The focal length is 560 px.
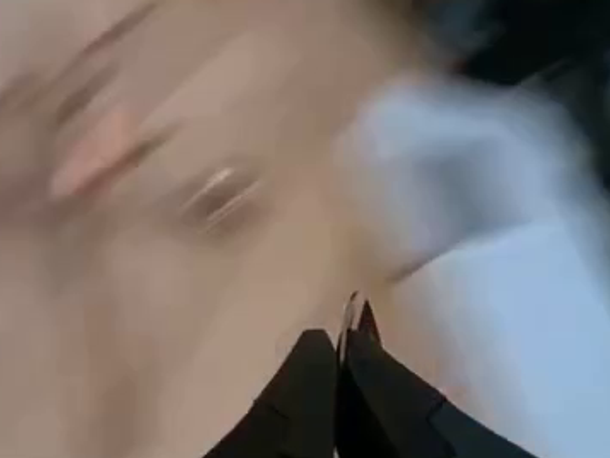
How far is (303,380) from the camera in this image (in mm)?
79

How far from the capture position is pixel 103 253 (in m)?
0.258

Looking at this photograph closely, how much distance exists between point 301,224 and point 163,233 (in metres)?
0.111

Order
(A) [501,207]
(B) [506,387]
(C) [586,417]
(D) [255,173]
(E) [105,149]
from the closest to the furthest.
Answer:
(E) [105,149]
(D) [255,173]
(B) [506,387]
(C) [586,417]
(A) [501,207]

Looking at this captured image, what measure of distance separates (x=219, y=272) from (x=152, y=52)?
5.76 inches

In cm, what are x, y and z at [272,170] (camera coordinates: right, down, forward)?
(-2.2, -3.9, 37.5)

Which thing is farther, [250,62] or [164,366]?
[250,62]

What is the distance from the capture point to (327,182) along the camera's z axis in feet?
1.358

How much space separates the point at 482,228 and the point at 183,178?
34.6cm

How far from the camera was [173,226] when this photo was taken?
29.5 centimetres

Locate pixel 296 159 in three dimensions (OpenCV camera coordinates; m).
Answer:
(-0.007, -0.049, 0.399)

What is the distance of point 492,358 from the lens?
40.2 centimetres

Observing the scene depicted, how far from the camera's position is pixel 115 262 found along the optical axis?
261mm

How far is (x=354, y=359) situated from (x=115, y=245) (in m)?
0.205

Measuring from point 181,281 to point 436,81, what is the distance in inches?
17.07

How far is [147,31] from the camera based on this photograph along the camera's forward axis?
347mm

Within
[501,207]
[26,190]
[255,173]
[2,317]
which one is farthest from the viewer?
[501,207]

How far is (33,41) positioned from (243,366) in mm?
200

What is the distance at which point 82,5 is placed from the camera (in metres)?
0.318

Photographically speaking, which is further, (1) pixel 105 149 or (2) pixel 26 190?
(1) pixel 105 149

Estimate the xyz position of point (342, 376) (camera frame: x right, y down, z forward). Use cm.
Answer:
(0.6, 2.2, 8.3)

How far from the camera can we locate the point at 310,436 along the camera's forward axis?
6.2 centimetres

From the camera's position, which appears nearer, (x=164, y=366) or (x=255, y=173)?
(x=164, y=366)
